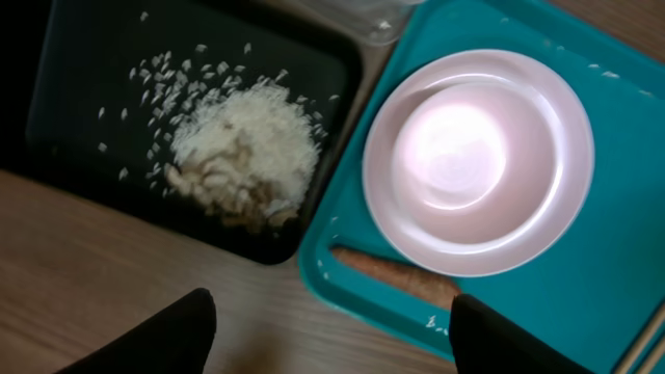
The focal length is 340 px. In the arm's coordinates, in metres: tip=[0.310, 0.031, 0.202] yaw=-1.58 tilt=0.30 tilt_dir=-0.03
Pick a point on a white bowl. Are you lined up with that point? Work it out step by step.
White bowl: pixel (479, 159)
Going straight down, the gripper lands at: (330, 191)
Offset right in the image ≈ 0.127 m
Offset up in the image ≈ 0.028 m
Image right, in the arm's axes = (cos(yaw), sin(yaw)) = (cos(-1.58), sin(-1.58)) = (-0.009, -1.000)
Image up, in the arm's axes = (-sin(yaw), cos(yaw)) = (1.000, -0.009)
Move = offset right × image right + offset up × image up = 0.127 × (-0.009, -1.000) + 0.028 × (1.000, -0.009) = (0.027, -0.127) m
Target = tip + move = (0.310, 0.031) + (0.027, -0.127) = (0.337, -0.096) m
Length of the move = √(0.027² + (-0.127)²) = 0.130 m
Lined up (within 0.02 m)? 0.130 ≥ 0.02, so no
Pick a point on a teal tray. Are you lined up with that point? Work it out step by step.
Teal tray: pixel (583, 295)
Going straight down, the gripper lands at: (330, 191)
Offset right in the image ≈ 0.241 m
Offset up in the image ≈ -0.100 m
Image right, in the arm's axes = (cos(yaw), sin(yaw)) = (cos(-1.58), sin(-1.58)) = (-0.009, -1.000)
Image up, in the arm's axes = (-sin(yaw), cos(yaw)) = (1.000, -0.009)
Move = offset right × image right + offset up × image up = 0.241 × (-0.009, -1.000) + (-0.100) × (1.000, -0.009) = (-0.102, -0.240) m
Target = tip + move = (0.310, 0.031) + (-0.102, -0.240) = (0.208, -0.209) m
Length of the move = √((-0.102)² + (-0.240)²) = 0.261 m
Lined up (within 0.02 m)? 0.261 ≥ 0.02, so no
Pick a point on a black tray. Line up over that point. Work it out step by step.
Black tray: pixel (100, 41)
Going straight down, the gripper lands at: (330, 191)
Offset right in the image ≈ -0.193 m
Offset up in the image ≈ 0.121 m
Image right, in the arm's axes = (cos(yaw), sin(yaw)) = (cos(-1.58), sin(-1.58)) = (-0.009, -1.000)
Image up, in the arm's axes = (-sin(yaw), cos(yaw)) = (1.000, -0.009)
Move = offset right × image right + offset up × image up = -0.193 × (-0.009, -1.000) + 0.121 × (1.000, -0.009) = (0.123, 0.192) m
Target = tip + move = (0.310, 0.031) + (0.123, 0.192) = (0.433, 0.223) m
Length of the move = √(0.123² + 0.192²) = 0.228 m
Lined up to begin with (within 0.02 m)? 0.228 ≥ 0.02, so no
